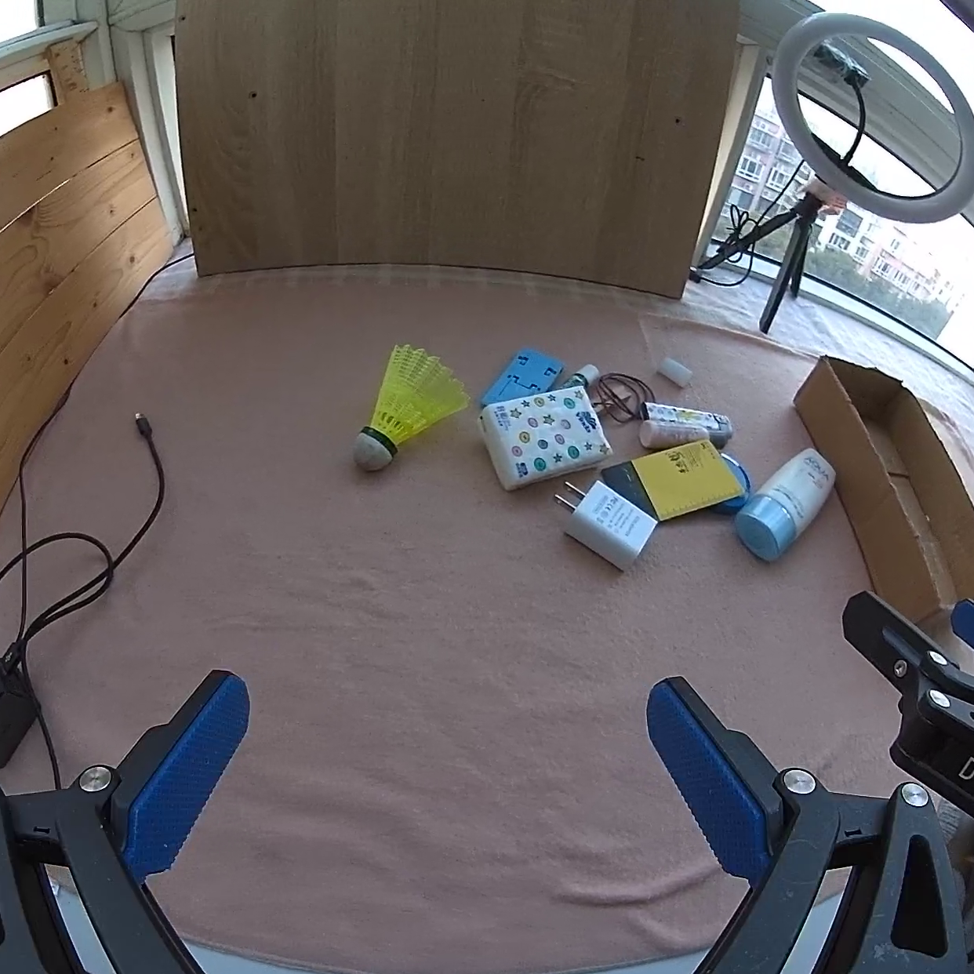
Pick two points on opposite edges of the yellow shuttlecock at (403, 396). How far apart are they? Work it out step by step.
Physical span ≈ 6.8 cm
Edge pixels: (359, 429), (445, 366)
Span in pixels = √((445 − 359)² + (429 − 366)²) = 107 px
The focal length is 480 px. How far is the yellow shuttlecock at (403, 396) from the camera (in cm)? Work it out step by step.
Distance from the camera = focal length × physical span / span in pixels = 480 × 6.8 / 107 = 30.5 cm
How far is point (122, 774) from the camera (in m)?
0.062
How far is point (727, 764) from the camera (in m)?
0.069
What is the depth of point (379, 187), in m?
0.386
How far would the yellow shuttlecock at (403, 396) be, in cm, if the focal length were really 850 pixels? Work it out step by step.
Distance from the camera = focal length × physical span / span in pixels = 850 × 6.8 / 107 = 54.0 cm
